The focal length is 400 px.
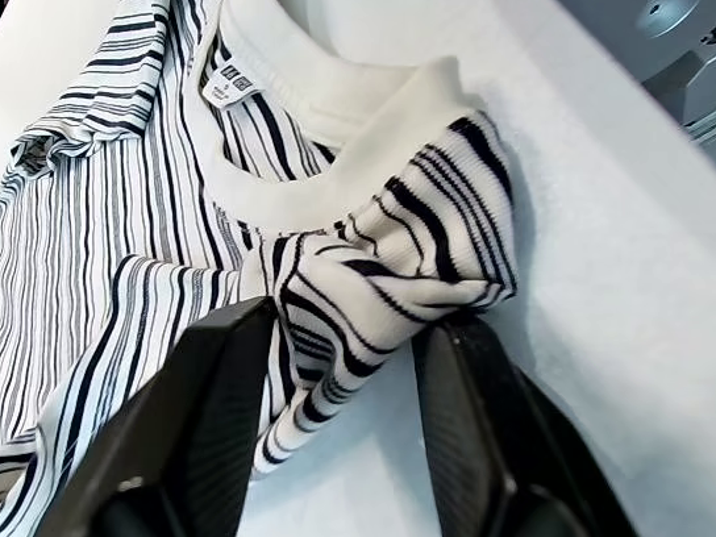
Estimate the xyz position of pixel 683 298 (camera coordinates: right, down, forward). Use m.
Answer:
(0.062, 0.006, 0.076)

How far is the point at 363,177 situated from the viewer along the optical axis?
10.8cm

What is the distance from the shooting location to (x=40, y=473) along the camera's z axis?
0.469ft

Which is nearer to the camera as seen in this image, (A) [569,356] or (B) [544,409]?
(B) [544,409]

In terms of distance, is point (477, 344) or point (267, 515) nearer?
point (477, 344)

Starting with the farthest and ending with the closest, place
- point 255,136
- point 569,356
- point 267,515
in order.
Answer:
point 255,136 → point 267,515 → point 569,356

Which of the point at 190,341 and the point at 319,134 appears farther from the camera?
the point at 319,134

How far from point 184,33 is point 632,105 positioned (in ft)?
0.71

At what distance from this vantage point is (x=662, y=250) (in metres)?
0.08

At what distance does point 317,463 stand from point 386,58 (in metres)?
0.12

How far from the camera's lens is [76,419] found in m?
0.15

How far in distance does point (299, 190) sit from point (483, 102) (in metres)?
0.06

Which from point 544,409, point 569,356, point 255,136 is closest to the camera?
point 544,409

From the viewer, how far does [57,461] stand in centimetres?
14.5

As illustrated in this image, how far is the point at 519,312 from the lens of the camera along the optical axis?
86mm

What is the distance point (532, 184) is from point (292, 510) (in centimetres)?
10.9

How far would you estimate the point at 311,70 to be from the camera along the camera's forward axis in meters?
0.14

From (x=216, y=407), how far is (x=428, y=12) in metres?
0.12

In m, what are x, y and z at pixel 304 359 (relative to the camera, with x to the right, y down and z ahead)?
(-0.013, 0.022, 0.096)

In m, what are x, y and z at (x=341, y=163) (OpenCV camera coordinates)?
(-0.005, -0.030, 0.115)

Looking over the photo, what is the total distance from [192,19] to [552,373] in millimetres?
239

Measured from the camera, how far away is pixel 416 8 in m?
0.13

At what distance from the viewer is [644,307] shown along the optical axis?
0.259 feet
